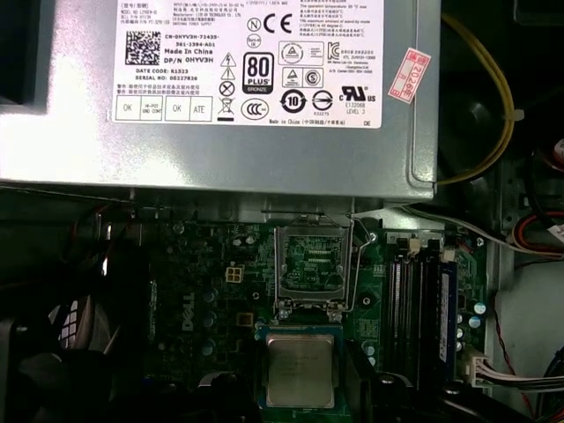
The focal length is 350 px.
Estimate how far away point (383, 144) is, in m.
0.10
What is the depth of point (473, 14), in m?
0.15
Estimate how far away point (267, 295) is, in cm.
23.9
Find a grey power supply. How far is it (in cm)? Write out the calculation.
Pixel: (221, 162)
Endpoints: (48, 92), (438, 100)
Apparent size = sqrt((438 - 48)**2 + (100 - 92)**2) = 390 px
Real size ~ 11.3 cm
Distance = focal length * real size / apparent size = 350 * 11.3 / 390 = 10.1 cm
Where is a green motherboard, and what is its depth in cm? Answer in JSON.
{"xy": [198, 290], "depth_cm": 24.1}
